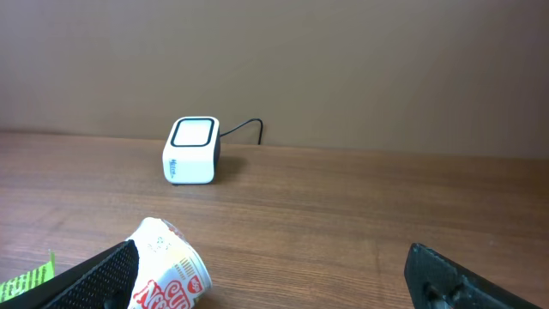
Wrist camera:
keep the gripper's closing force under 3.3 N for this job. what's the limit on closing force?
3.3 N
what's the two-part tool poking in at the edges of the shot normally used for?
gripping and picking things up
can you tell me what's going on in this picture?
a robot gripper's dark fingers reach over a brown wood-look surface with a boxy white device near a plain wall, a white and red item and part of something green.
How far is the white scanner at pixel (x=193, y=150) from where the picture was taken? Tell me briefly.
Its depth is about 479 mm.
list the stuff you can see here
a white boxy device with a dark cable, a white item with a red pattern, a green striped item, two black gripper fingers, a brown surface and a beige wall.
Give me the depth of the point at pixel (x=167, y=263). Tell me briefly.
It's roughly 228 mm from the lens.
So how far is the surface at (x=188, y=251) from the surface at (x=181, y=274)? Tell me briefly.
The distance is about 18 mm.
